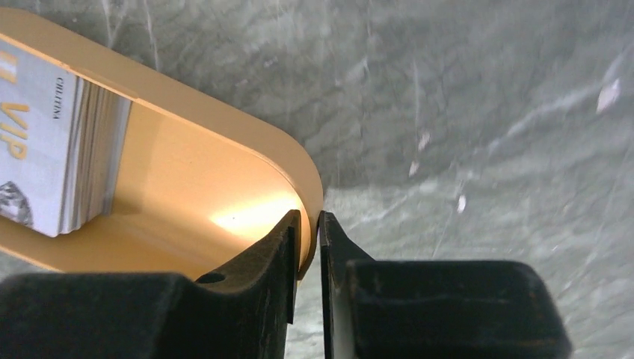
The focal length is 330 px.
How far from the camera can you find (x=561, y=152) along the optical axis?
0.491 ft

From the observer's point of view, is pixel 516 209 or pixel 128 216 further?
pixel 128 216

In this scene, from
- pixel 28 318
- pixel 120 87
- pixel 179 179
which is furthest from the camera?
pixel 179 179

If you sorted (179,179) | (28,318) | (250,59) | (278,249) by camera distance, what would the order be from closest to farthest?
(28,318), (278,249), (250,59), (179,179)

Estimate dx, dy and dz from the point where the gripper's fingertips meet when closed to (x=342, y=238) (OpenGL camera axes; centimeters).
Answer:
(1.2, -0.1, 4.3)

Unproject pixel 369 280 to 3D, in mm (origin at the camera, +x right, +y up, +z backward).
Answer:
(5, -10, -33)

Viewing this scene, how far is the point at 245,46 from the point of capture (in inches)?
5.74

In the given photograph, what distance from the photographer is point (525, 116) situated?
14.5cm

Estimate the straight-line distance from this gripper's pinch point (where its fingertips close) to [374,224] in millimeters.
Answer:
43

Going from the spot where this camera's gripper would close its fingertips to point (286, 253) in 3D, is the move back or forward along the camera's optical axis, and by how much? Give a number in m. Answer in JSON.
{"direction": "back", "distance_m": 0.049}

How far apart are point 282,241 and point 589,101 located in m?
0.145

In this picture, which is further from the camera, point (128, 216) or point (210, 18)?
point (128, 216)

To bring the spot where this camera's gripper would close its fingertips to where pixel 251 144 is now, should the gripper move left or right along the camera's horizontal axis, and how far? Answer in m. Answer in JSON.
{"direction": "left", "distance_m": 0.023}

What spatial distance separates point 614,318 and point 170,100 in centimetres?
25.8

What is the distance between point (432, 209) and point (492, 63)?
0.073 metres

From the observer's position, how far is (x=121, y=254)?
17.7 cm

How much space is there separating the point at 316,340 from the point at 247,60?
0.581 feet

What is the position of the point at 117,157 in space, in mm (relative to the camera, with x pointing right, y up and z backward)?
(-111, 11, -174)

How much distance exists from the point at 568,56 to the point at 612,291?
0.435 ft

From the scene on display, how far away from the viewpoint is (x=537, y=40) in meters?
0.133

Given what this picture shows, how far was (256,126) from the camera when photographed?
14.6cm

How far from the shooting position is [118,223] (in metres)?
0.187

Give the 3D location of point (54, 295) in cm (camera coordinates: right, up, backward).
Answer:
(-2.7, -1.2, -3.2)

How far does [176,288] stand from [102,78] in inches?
4.87

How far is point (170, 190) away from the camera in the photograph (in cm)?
17.9

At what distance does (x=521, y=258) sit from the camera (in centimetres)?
17.3
